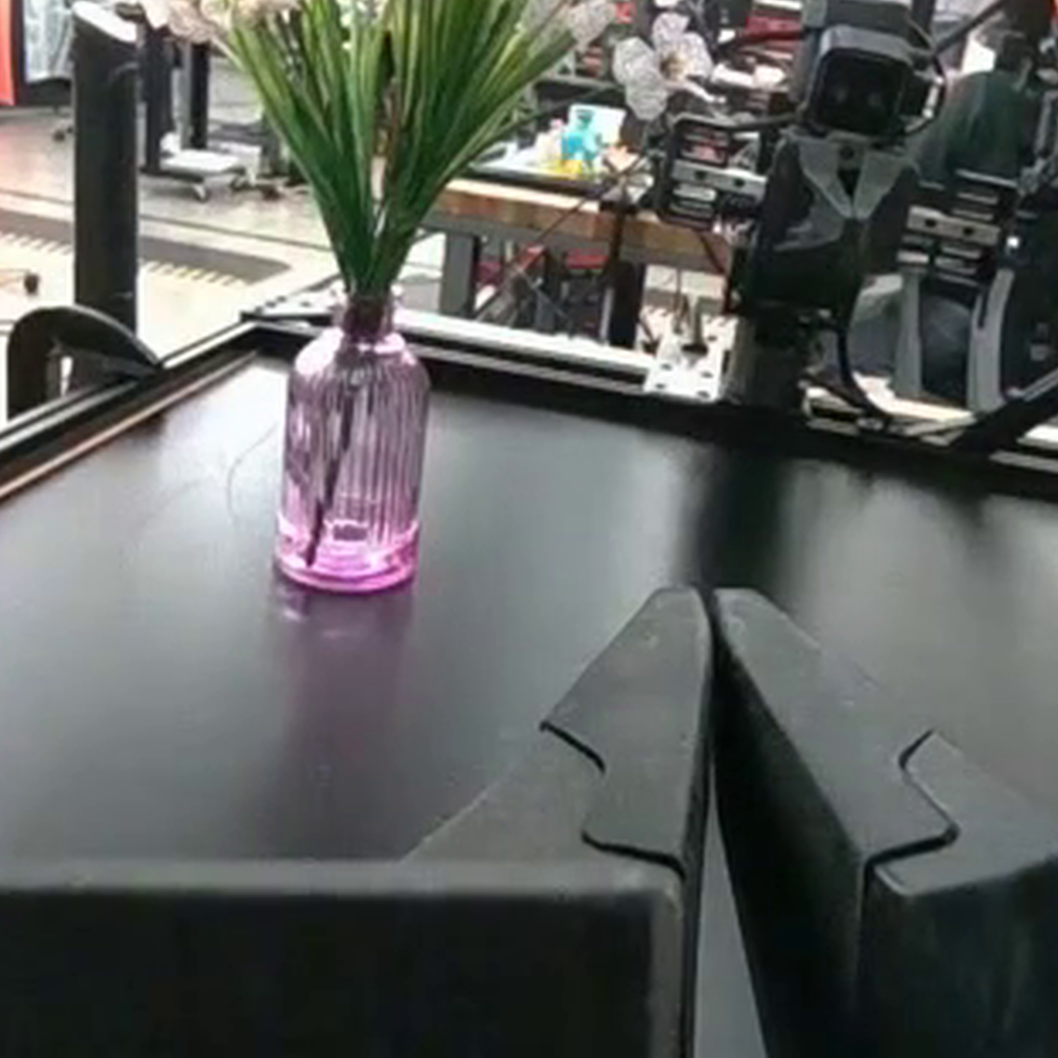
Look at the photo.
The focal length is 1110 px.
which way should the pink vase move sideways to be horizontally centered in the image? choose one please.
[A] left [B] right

[B]

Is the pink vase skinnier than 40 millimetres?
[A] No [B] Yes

[A]

